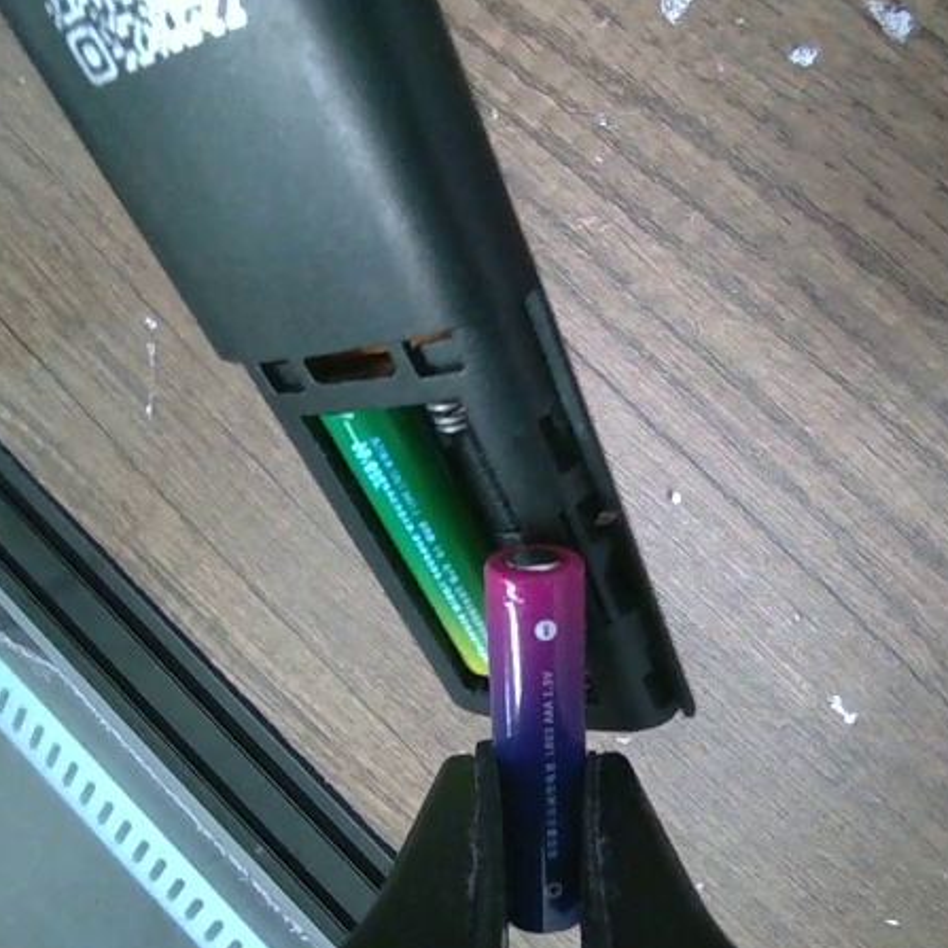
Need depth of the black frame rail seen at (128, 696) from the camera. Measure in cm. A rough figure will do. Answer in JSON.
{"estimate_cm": 31}
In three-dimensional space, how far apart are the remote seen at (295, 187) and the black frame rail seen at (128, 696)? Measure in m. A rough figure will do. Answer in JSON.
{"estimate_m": 0.30}
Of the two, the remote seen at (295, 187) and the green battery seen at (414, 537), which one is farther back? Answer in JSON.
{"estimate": "green battery"}
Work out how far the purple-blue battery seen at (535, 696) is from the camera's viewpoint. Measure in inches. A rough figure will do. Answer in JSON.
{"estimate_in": 3}
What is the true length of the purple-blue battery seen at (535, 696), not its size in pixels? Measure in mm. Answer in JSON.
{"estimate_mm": 42}
